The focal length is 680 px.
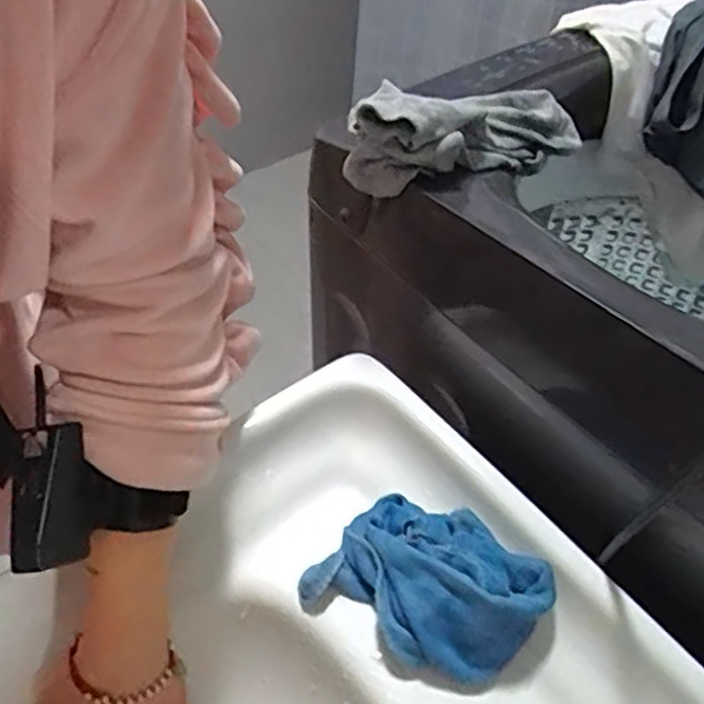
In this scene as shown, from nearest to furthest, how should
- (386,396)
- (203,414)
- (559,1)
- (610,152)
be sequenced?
(203,414)
(386,396)
(610,152)
(559,1)

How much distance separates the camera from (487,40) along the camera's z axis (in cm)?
137.3

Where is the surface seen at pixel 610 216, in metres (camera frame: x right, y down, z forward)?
(0.328, -0.173, 0.845)

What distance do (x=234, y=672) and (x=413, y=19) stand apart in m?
1.350

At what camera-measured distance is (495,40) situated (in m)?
1.364

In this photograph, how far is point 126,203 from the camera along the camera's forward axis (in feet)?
1.016

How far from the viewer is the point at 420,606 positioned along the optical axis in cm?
42.1

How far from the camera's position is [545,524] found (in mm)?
446

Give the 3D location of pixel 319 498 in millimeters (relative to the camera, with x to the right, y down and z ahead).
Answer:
(-23, 105, 505)

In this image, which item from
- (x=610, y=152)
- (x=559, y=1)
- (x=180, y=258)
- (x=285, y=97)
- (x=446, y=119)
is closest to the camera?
(x=180, y=258)

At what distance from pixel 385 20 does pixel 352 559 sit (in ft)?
4.362

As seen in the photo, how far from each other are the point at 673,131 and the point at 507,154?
24.3 centimetres

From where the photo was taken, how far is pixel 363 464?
50.4cm

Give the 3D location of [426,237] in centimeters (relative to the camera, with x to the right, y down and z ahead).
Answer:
(6.6, -10.2, 59.3)

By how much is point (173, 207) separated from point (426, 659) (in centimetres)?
30.1

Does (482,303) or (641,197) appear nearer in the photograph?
(482,303)

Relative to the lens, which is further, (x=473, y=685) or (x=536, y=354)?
(x=536, y=354)

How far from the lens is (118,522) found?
37.6 centimetres

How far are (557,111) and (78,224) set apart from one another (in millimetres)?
414

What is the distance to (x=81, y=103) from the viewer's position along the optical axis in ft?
0.841

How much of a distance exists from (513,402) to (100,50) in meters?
0.381

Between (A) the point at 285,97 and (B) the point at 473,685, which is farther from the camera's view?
(A) the point at 285,97

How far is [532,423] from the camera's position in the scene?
514 mm
